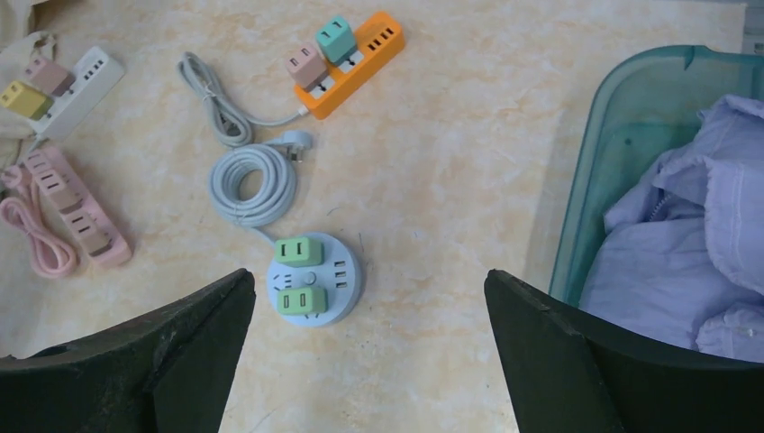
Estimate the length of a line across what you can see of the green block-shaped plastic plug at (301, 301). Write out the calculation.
Real span ≈ 5.0 cm
Edge pixels: (277, 301), (326, 301)
Span in pixels = 326 − 277 = 49 px
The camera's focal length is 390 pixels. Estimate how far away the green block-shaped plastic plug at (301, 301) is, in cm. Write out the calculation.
Distance from the camera = focal length × real span ÷ span in pixels = 390 × 5.0 ÷ 49 = 39.8 cm
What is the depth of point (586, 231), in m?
0.404
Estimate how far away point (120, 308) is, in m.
0.520
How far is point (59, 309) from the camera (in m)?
0.539
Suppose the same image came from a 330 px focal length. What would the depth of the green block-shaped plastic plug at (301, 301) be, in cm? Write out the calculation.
Distance from the camera = focal length × real span ÷ span in pixels = 330 × 5.0 ÷ 49 = 33.7 cm
